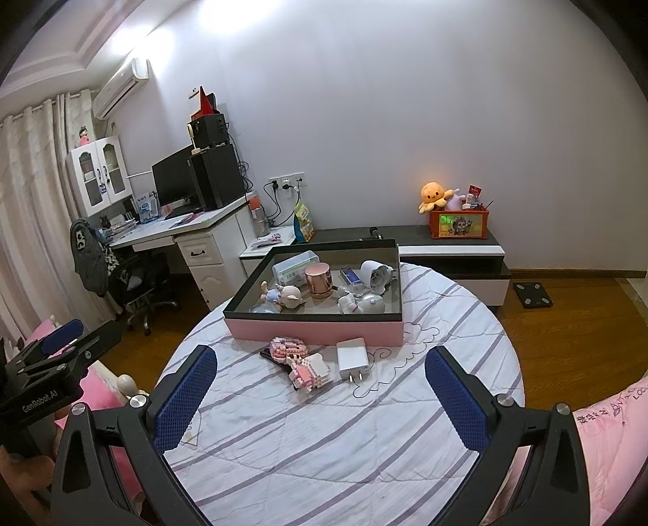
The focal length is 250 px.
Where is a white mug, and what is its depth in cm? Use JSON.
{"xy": [374, 275], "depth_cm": 43.2}
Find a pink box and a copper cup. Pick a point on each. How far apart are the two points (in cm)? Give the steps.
Pink box: at (316, 330), depth ≈ 35.1 cm
Copper cup: at (318, 279), depth ≈ 43.9 cm
Difference across the image ≈ 7.1 cm
Depth difference = 43.9 - 35.1 = 8.8 cm
Straight-line distance = sqrt(difference across the image^2 + depth difference^2) = sqrt(7.1^2 + 8.8^2) = 11.3 cm
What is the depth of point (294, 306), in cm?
43.4
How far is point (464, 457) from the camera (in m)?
0.172
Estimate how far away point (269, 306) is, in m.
0.427
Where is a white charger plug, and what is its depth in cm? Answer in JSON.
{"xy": [353, 359], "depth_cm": 30.7}
